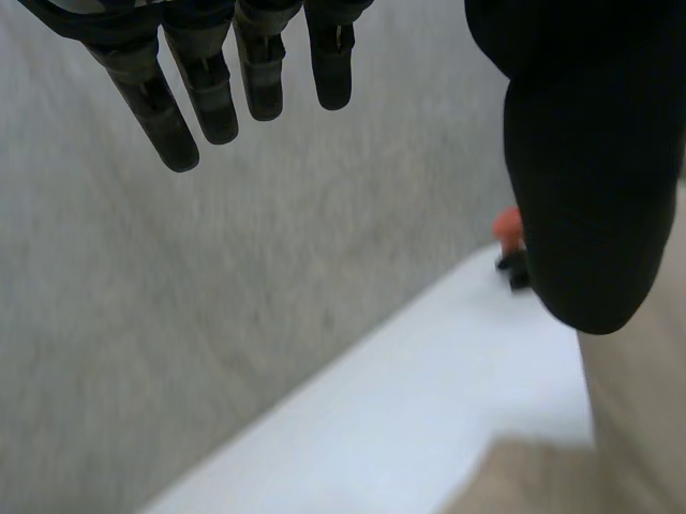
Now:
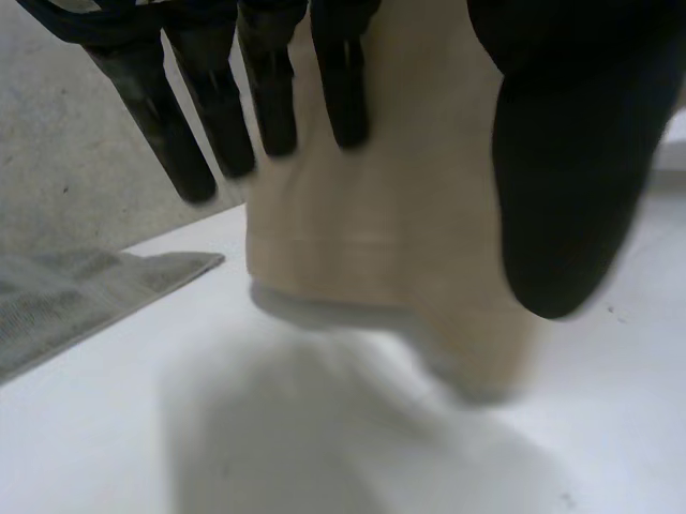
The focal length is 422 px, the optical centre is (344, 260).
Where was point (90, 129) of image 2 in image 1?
[106, 401]
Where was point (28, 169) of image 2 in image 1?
[52, 458]
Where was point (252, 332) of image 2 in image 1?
out of view
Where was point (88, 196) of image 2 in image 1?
[109, 465]
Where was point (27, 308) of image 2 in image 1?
out of view
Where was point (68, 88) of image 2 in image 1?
[84, 372]
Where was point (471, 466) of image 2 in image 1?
out of view
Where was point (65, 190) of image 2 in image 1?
[87, 466]
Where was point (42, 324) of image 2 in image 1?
out of view
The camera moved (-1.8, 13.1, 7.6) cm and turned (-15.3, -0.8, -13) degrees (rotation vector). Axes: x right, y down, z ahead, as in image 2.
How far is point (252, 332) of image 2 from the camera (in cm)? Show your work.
Same point in image 1: out of view, so can't triangulate
Estimated depth ≈ 24.6 cm
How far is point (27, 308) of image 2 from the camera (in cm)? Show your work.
Same point in image 1: out of view, so can't triangulate
Estimated depth ≈ 32.9 cm
